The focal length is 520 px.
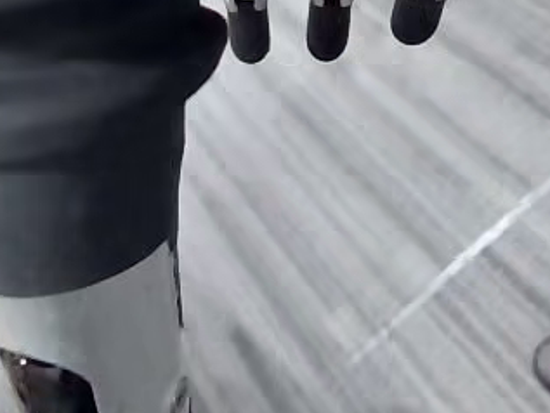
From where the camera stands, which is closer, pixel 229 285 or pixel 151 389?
pixel 151 389

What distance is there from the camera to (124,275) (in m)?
0.061

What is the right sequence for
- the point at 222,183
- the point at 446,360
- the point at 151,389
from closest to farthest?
the point at 151,389, the point at 446,360, the point at 222,183

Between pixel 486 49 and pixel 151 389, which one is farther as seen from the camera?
pixel 486 49

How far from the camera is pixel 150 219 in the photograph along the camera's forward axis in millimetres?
61

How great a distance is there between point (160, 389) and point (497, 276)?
557 millimetres

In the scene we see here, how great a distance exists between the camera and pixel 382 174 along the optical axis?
0.647m

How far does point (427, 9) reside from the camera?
158 mm

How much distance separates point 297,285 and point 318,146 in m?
0.182

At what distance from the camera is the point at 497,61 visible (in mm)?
621

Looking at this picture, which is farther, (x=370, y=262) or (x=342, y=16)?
(x=370, y=262)

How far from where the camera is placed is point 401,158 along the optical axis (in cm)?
64.1

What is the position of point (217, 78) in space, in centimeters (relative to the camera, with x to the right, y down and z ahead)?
(-8.9, -19.7, 79.8)

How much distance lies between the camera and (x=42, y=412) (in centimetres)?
6.6

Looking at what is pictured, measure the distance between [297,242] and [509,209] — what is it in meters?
0.249

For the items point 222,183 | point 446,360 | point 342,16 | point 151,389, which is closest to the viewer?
point 151,389

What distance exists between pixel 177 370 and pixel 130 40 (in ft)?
0.154

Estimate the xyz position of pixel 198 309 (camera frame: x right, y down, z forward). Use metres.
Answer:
(-0.103, 0.137, 0.719)

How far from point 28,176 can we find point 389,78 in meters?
0.664

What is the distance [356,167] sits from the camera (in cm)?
66.4

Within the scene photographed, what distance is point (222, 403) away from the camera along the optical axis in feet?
2.197

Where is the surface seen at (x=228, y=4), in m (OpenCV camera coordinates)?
(-0.014, -0.058, 0.147)

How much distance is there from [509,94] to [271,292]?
370mm
